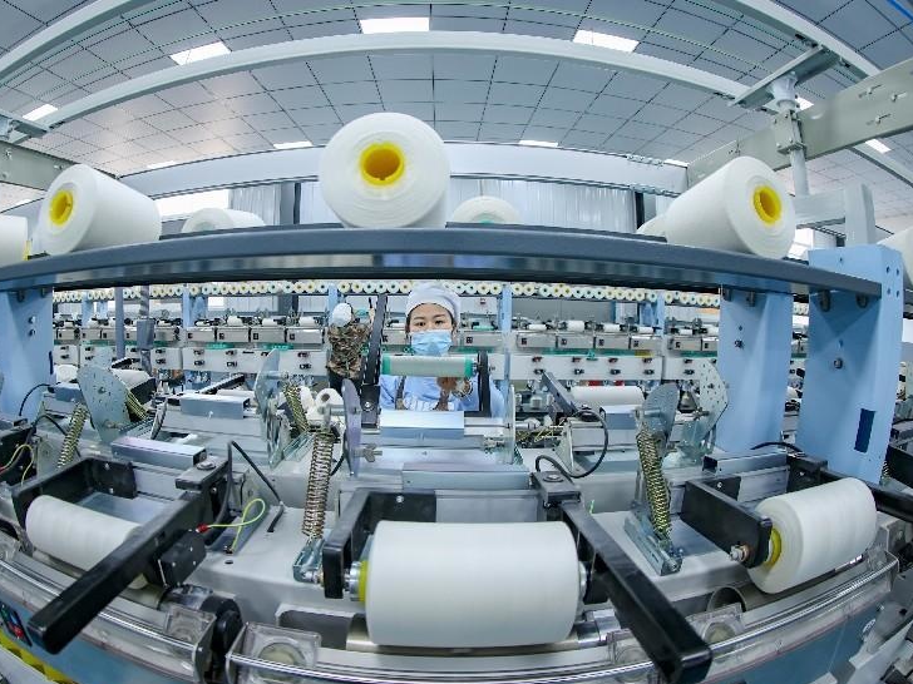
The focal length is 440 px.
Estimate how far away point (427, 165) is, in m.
0.47
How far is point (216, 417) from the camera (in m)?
0.58
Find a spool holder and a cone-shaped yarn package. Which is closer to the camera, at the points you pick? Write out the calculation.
Spool holder: at (592, 554), depth ≈ 35.4 cm
Cone-shaped yarn package: at (734, 212), depth ≈ 48.3 cm
Compare the depths: 35.4 < 48.3
Closer to the camera: spool holder
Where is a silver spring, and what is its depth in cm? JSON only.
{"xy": [655, 482], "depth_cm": 44.6}
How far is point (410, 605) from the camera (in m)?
0.32
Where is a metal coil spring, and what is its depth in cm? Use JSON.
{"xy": [317, 484], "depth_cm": 43.2}
